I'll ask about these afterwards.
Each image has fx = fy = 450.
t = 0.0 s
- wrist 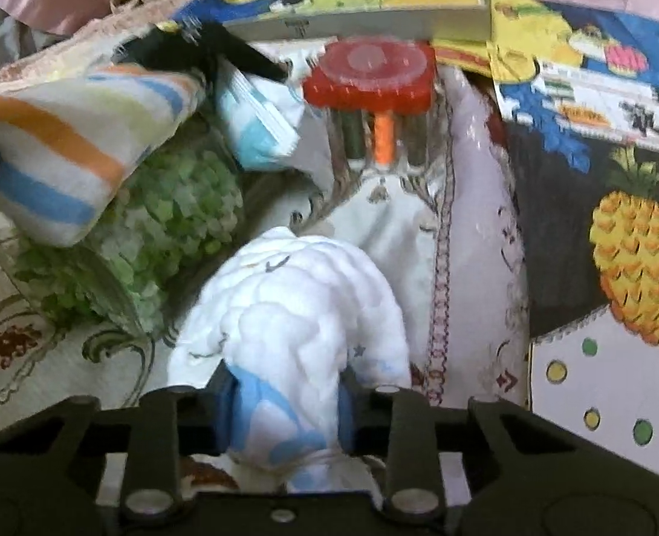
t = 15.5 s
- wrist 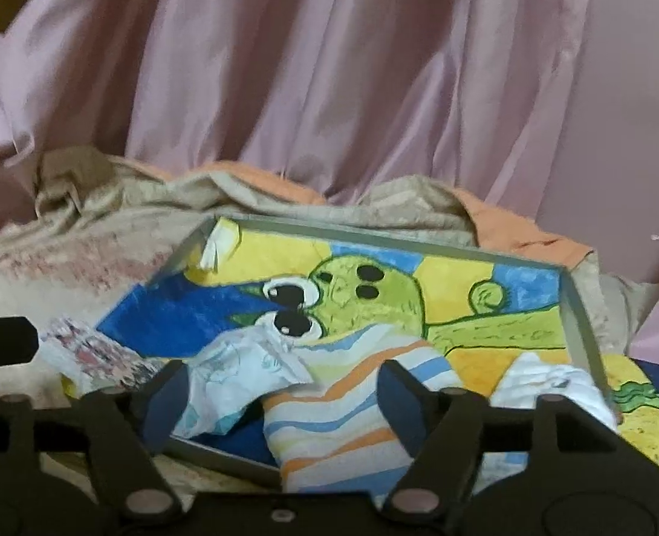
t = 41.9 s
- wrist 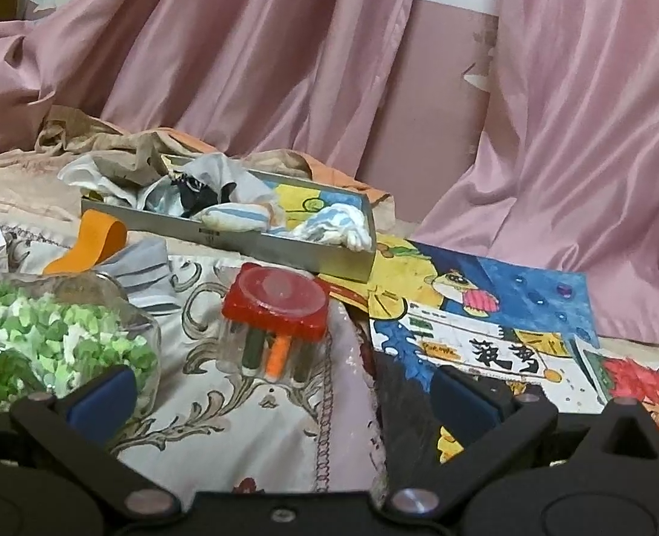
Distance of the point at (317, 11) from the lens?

0.788 m

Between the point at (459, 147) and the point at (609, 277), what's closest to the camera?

The point at (609, 277)

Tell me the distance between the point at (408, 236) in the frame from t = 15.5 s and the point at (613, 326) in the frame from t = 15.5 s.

0.270 m

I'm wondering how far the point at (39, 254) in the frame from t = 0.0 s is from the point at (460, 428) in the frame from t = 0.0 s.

0.243 m

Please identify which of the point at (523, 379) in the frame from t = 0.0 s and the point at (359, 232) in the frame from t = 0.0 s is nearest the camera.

The point at (523, 379) in the frame from t = 0.0 s

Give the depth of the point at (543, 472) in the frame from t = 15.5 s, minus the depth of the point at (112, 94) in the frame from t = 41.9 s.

-0.670 m

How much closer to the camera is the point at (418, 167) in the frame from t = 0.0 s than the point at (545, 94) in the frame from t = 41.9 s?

0.364 m

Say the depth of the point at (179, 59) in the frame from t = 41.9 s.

0.735 m

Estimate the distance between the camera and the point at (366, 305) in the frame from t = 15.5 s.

0.413 m

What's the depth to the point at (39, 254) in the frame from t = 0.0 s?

0.225 m

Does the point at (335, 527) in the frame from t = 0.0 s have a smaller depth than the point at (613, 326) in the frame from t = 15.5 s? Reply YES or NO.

YES

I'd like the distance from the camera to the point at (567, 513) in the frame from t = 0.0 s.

0.050 m

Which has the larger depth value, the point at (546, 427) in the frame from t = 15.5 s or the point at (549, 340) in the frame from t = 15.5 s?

The point at (549, 340) in the frame from t = 15.5 s

